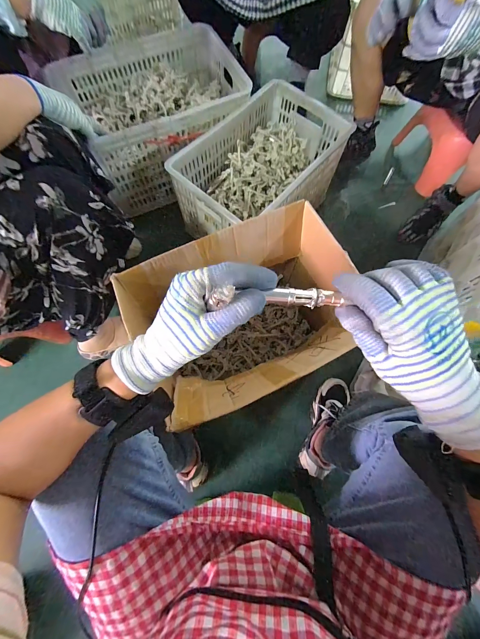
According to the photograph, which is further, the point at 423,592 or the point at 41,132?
the point at 41,132

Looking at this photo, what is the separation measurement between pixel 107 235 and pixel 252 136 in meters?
0.597

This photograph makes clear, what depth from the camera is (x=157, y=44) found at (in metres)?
0.811

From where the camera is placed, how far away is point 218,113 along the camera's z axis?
2.434ft

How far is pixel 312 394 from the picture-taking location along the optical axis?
2.496ft

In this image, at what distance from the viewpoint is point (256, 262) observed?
0.582 m

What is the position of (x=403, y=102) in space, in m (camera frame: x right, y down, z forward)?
(0.662, -0.877, 1.061)

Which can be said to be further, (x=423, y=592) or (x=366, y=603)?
(x=366, y=603)

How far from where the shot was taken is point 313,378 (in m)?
0.779

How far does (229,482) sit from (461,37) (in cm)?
100.7

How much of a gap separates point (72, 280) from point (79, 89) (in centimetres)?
71.3

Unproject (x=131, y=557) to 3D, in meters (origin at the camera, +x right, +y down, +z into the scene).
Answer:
(-0.124, 0.272, 0.300)

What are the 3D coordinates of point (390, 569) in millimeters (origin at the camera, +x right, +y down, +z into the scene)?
(171, 283, 298)

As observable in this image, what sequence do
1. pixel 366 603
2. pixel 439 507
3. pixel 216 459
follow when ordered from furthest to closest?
pixel 216 459 → pixel 366 603 → pixel 439 507

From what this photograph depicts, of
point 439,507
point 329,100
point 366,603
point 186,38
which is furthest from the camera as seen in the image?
point 329,100

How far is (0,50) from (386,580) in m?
1.250

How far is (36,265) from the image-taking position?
1.571 ft

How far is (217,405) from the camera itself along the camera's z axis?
1.323 ft

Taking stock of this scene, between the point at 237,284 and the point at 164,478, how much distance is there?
11.53 inches

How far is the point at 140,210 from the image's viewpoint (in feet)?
3.081

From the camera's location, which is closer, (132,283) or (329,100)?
(132,283)

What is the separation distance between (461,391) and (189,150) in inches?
30.01

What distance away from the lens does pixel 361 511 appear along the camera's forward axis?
1.115ft
